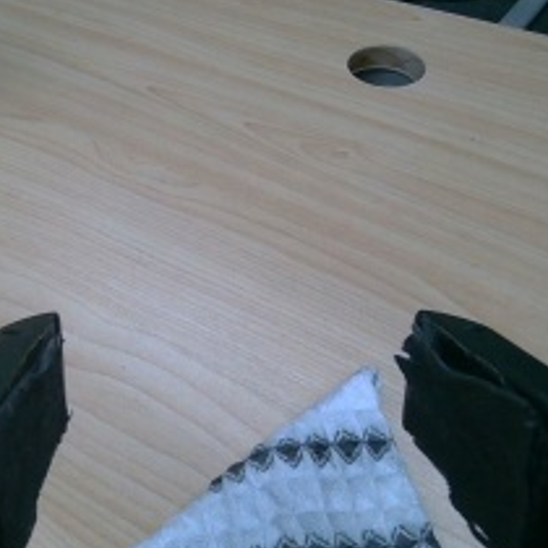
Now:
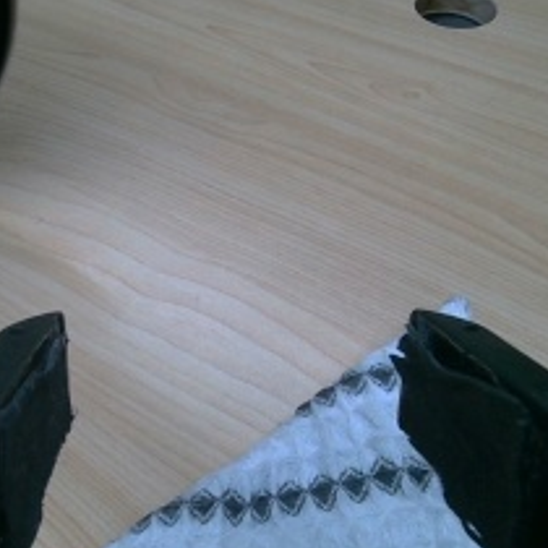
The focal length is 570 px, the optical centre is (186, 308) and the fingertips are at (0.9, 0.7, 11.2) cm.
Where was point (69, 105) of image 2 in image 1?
[9, 170]
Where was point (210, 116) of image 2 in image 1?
[144, 179]
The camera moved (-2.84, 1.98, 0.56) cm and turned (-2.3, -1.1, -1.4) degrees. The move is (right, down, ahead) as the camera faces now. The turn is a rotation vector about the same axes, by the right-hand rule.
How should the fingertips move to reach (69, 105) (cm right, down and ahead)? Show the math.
In image 1: (9, 170)
Lens distortion: small
With the camera's turn undone = (9, 170) rotated by (2.3, 1.1, 1.4) degrees = (23, 142)
Parallax in x = 23 − 69 = -46 px
Pixels from centre = 23 − 186 = -163 px
Depth = (focal length × move right − pixels from centre × move ahead) ÷ parallax = (570 × (-2.84) − (-163) × 0.56) ÷ (-46) = (-1618.8 − (-91.28)) ÷ (-46) = -1527.52 ÷ (-46) = 33.2 cm
Right of the camera = (x − centre x) × depth ÷ focal length = (69 − 186) × 33.2 ÷ 570 = -6.8 cm
Down from the camera = (y − centre y) × depth ÷ focal length = (105 − 308) × 33.2 ÷ 570 = -11.8 cm
Offset = (right, down, depth) − fingertips = (-6.8, -11.8, 33.2) − (0.9, 0.7, 11.2) = (-7.7, -12.5, 22.0) cm
If I closed now, would that point be between the fingertips? no
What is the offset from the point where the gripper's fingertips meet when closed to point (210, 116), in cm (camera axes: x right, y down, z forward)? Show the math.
In image 1: (144, 179)
Lens distortion: small
With the camera's turn undone = (144, 179) rotated by (2.3, 1.1, 1.4) degrees = (158, 154)
Parallax in x = 158 − 210 = -52 px
Pixels from centre = 158 − 186 = -28 px
Depth = (focal length × move right − pixels from centre × move ahead) ÷ parallax = (570 × (-2.84) − (-28) × 0.56) ÷ (-52) = (-1618.8 − (-15.68)) ÷ (-52) = -1603.12 ÷ (-52) = 30.8 cm
Right of the camera = (x − centre x) × depth ÷ focal length = (210 − 186) × 30.8 ÷ 570 = 1.3 cm
Down from the camera = (y − centre y) × depth ÷ focal length = (116 − 308) × 30.8 ÷ 570 = -10.4 cm
Offset = (right, down, depth) − fingertips = (1.3, -10.4, 30.8) − (0.9, 0.7, 11.2) = (0.4, -11.1, 19.6) cm
If I closed now, would that point be between the fingertips? no
